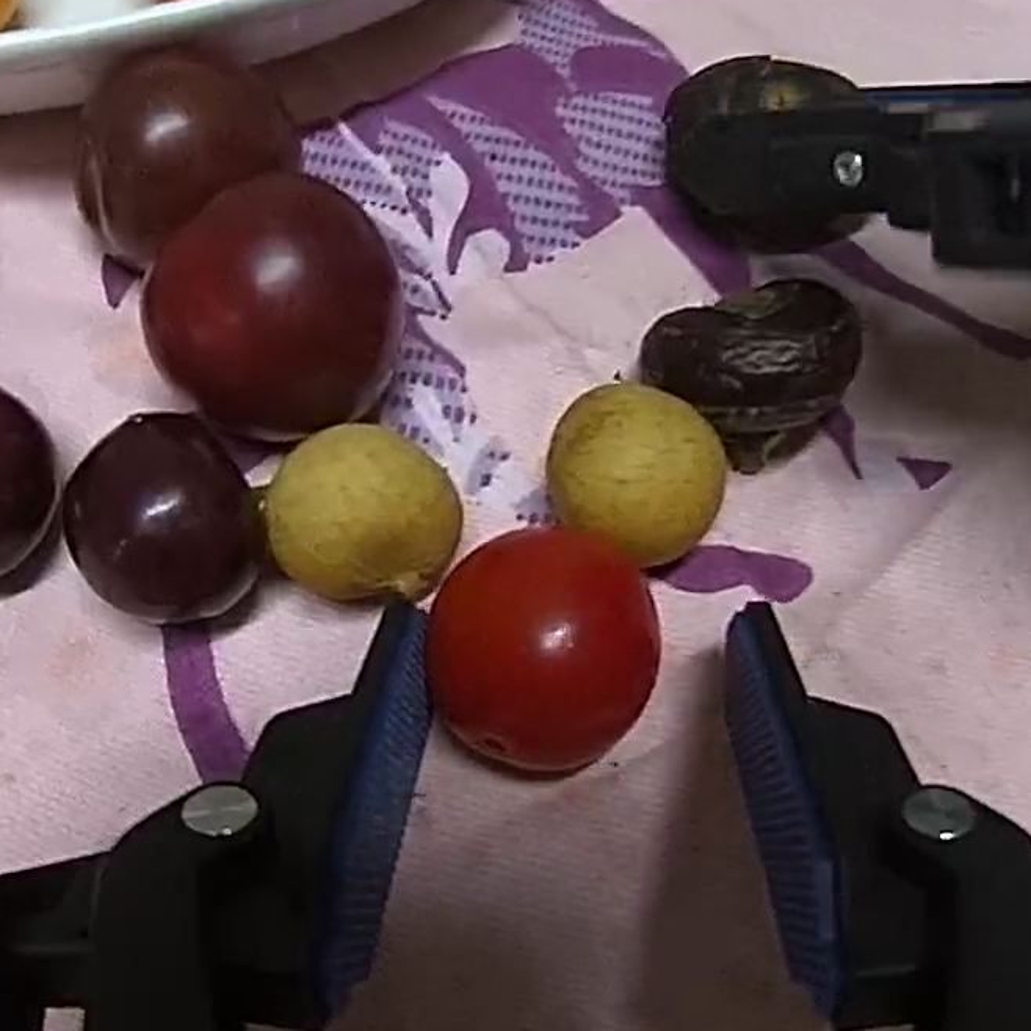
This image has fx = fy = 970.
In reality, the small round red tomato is 3 cm wide.
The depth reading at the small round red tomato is 11 cm.
